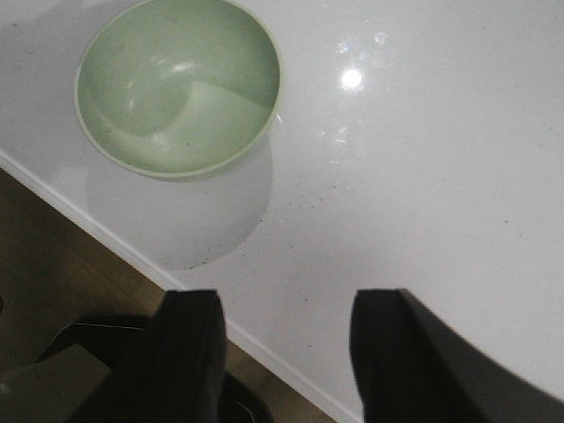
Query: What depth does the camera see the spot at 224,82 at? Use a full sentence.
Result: From the viewpoint of this photo, the spot at 224,82 is 34.4cm away.
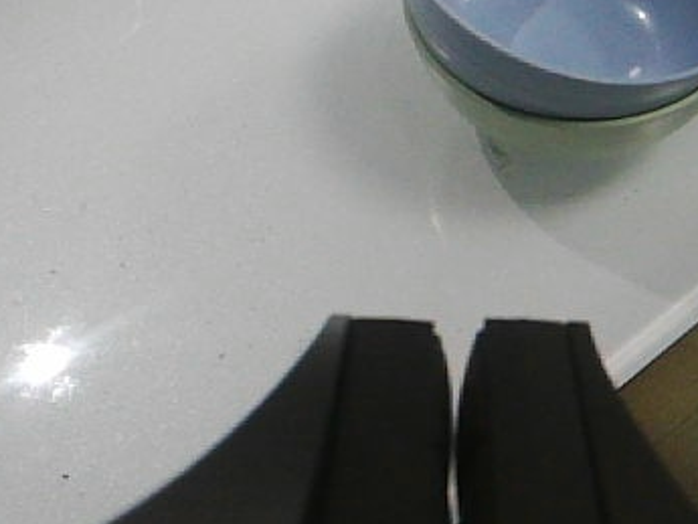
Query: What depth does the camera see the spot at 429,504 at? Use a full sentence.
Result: From the viewpoint of this photo, the spot at 429,504 is 8.4cm away.
